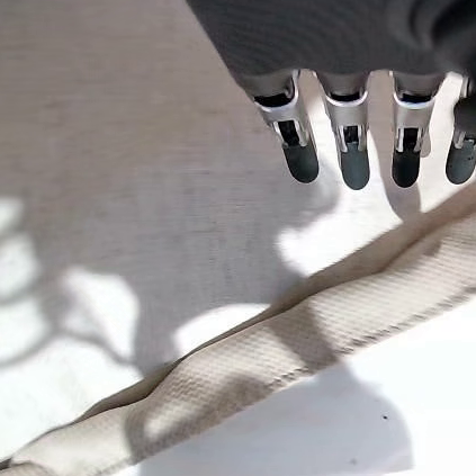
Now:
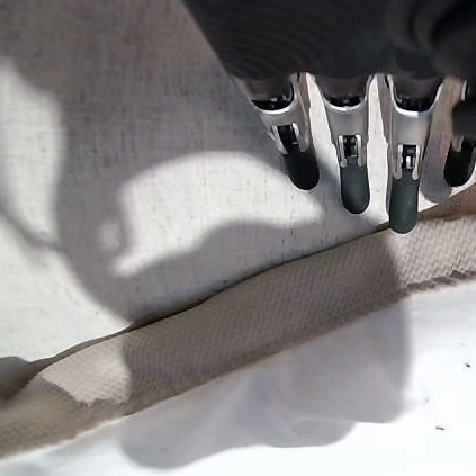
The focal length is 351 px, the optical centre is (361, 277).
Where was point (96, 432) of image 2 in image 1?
out of view
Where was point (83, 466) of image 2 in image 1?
out of view
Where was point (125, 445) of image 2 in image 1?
out of view
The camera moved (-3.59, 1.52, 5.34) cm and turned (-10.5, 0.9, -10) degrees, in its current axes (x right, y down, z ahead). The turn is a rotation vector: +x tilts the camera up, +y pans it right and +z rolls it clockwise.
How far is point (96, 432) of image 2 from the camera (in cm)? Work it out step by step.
Match in image 1: out of view, so can't triangulate
Depth by eye ≈ 15.8 cm
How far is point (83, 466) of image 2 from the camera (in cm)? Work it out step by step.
Match in image 1: out of view, so can't triangulate
Depth by eye ≈ 16.9 cm
